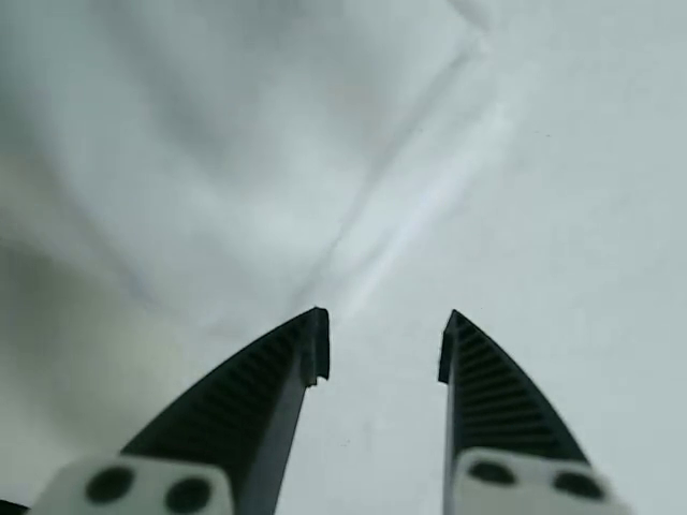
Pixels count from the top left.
the surface at (549, 335) vs the surface at (24, 84) closest: the surface at (24, 84)
measured depth of the surface at (149, 321): 21 centimeters
the surface at (34, 253) to the surface at (468, 54) dist: 18 centimeters
the surface at (194, 398) depth estimate: 10 centimeters
farthest of the surface at (34, 253) and the surface at (513, 138): the surface at (34, 253)
the surface at (468, 54) distance from lens: 15 centimeters
the surface at (513, 138) ↔ the surface at (24, 84) distance: 17 centimeters
